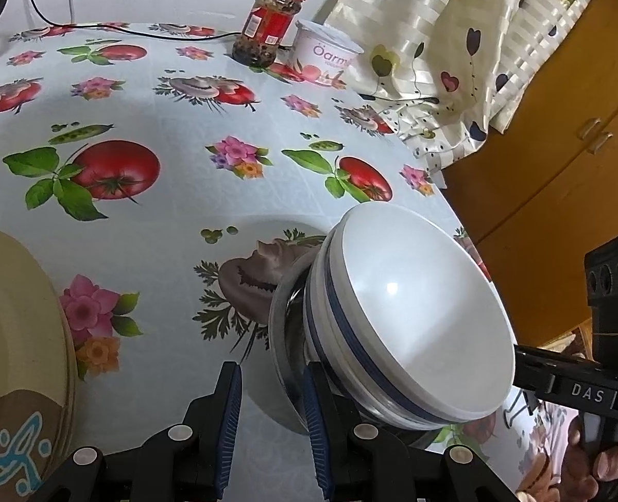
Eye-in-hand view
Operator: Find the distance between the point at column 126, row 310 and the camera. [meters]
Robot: 0.145 meters
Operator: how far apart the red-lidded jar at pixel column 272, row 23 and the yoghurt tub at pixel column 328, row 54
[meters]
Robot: 0.101 meters
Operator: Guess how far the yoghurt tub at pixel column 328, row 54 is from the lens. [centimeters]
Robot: 41.8 centimeters
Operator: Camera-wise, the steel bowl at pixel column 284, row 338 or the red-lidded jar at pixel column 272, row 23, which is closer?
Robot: the steel bowl
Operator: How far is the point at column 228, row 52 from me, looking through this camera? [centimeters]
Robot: 41.2 centimeters
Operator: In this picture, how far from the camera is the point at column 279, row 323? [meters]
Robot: 0.142 meters
